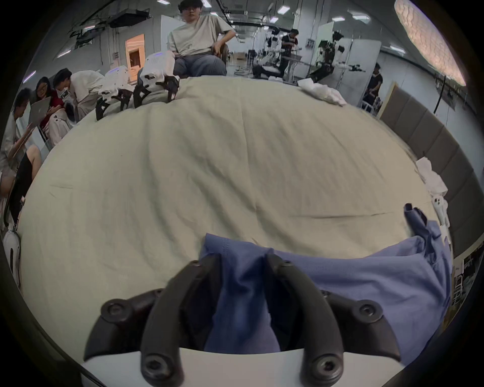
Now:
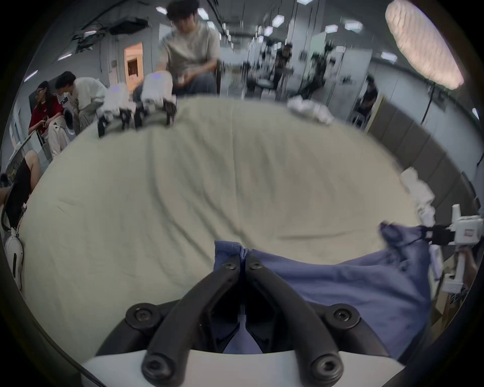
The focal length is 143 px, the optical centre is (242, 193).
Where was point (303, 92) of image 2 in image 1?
[312, 77]
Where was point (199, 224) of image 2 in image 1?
[199, 197]
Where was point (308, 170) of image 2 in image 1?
[330, 143]
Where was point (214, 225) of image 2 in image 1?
[219, 199]
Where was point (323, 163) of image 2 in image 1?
[344, 139]
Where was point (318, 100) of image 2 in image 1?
[327, 88]
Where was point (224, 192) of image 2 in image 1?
[233, 159]
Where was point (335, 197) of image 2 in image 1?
[361, 173]
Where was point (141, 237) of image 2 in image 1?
[125, 217]
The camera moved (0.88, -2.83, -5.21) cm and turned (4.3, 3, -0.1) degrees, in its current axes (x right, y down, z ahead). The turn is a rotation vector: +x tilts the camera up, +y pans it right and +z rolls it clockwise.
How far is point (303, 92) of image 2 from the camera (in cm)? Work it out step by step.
Same point in image 1: (312, 77)
Lens distortion: too large to triangulate
Depth by eye ≈ 196.6 cm
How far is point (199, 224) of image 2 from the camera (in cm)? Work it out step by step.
Same point in image 1: (199, 197)
Lens distortion: small
Corrected for the turn = (199, 197) rotated by (-4.3, -3, 0.1) degrees = (190, 208)
Shift in y = 208 - 224 = -16 px
Pixels from centre = 208 - 193 = 15 px
Depth = (focal length · move down - pixels from centre · move ahead) / shift = (143 · (-2.83) - 15 · (-5.21)) / (-16) = (-404.69 - (-78.15)) / (-16) = -326.54 / (-16) = 20.4 cm
